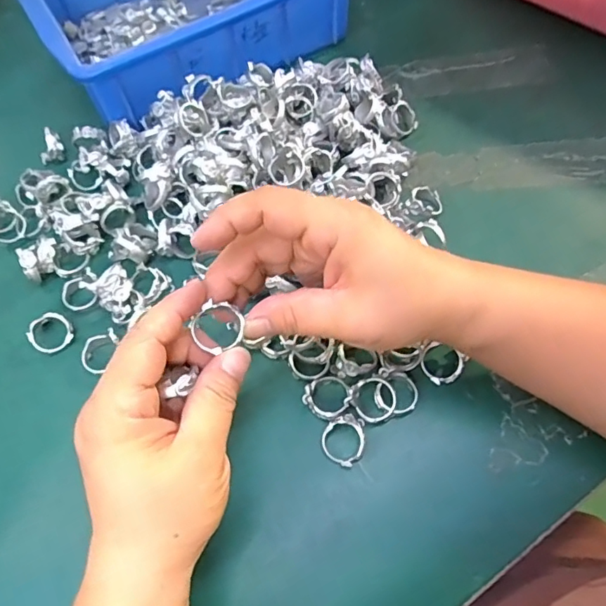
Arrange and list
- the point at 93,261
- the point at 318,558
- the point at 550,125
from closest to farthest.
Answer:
the point at 318,558 → the point at 93,261 → the point at 550,125

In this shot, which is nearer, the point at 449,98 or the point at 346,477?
the point at 346,477

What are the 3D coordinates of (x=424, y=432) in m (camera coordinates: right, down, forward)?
(0.072, 0.076, 0.296)

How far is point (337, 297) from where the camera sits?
230 millimetres

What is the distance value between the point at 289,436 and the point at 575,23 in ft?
1.38

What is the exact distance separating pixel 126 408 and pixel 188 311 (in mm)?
52

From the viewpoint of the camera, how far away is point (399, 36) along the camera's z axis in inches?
18.83

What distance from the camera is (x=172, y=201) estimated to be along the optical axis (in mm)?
361

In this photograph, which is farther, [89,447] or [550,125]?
[550,125]

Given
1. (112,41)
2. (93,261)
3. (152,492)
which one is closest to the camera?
(152,492)

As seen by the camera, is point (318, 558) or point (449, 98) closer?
point (318, 558)

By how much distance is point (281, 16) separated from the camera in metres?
0.40

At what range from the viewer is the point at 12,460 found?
0.29m

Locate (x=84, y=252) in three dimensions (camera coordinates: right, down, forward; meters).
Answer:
(-0.151, -0.035, 0.349)

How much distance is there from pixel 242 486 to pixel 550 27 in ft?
1.46

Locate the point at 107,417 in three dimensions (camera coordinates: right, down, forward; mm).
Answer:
(-79, 47, 204)

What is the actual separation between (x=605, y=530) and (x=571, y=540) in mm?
31

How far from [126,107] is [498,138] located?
0.29 metres

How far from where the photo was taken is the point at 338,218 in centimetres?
21.8

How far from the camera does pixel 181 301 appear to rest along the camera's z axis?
23.2cm

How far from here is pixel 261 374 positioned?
312 millimetres

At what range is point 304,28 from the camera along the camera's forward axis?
0.41 meters

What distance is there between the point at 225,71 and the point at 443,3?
22.3cm
